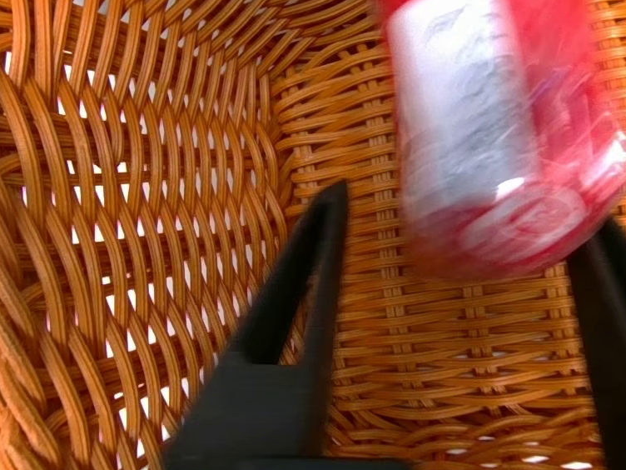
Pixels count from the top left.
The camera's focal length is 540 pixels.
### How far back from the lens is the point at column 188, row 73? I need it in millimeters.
152

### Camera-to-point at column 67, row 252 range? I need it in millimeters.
121

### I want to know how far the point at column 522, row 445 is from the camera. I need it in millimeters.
143

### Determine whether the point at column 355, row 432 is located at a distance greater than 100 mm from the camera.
Yes

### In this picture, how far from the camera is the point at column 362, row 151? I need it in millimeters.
165

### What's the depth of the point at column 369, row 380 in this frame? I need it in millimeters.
165

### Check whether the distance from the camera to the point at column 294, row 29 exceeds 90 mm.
Yes

